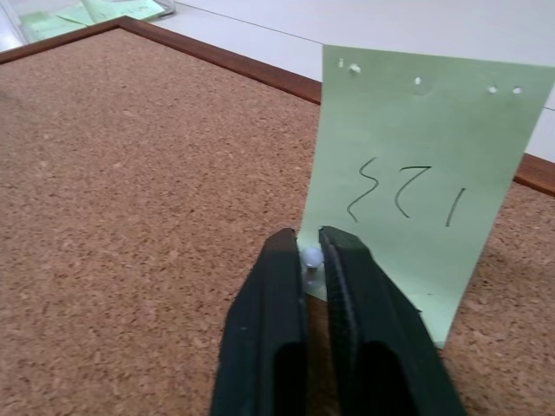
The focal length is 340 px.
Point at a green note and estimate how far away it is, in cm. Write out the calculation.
Pixel: (425, 134)
Edge pixels: (319, 132), (498, 208)
Size in the image = √((498 - 319)² + (208 - 132)²) = 194 px
Real size ≈ 4.9 cm
Distance = focal length × real size / size in the image = 340 × 4.9 / 194 = 8.6 cm
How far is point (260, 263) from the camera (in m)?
0.08
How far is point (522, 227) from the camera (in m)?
0.12
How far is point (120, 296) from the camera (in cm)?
10.3
